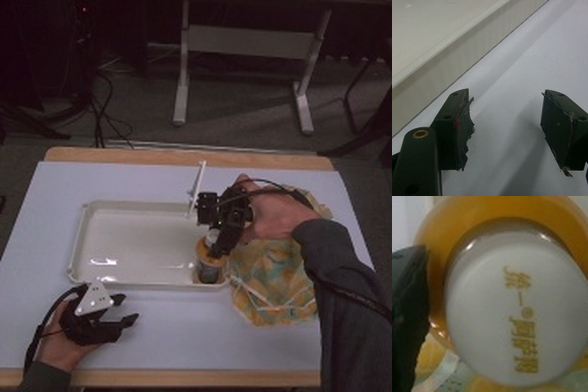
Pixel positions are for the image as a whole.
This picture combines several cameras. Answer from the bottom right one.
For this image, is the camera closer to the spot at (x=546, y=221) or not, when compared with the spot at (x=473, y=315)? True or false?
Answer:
false
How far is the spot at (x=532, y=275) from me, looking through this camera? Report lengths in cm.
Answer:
About 8.8 cm from the camera.
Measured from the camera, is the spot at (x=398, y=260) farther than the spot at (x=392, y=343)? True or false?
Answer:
true
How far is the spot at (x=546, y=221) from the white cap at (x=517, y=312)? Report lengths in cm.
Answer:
~3.6 cm
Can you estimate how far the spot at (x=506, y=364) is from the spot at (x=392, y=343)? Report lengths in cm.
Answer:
Straight line: 3.1 cm.
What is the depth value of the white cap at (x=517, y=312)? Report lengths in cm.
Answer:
Somewhere near 9.1 cm.
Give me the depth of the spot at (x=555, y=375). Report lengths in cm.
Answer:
I'd estimate 9.6 cm.
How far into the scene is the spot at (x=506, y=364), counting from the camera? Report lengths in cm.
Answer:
The depth is 9.5 cm.
